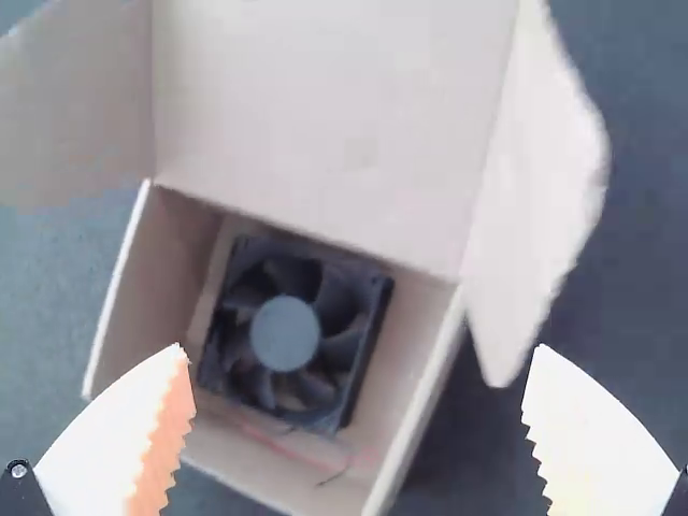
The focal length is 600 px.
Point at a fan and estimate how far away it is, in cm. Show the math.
Location: (288, 334)
Edges: (268, 413), (317, 251)
Apparent span = sqrt((317 - 268)^2 + (413 - 251)^2) = 169 px
Actual span: about 10.1 cm
Distance = focal length * actual span / apparent span = 600 * 10.1 / 169 = 35.9 cm
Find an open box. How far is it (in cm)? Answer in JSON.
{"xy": [119, 291], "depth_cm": 28.9}
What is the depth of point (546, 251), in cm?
16.1
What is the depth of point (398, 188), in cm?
23.9
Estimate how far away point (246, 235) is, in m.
0.350
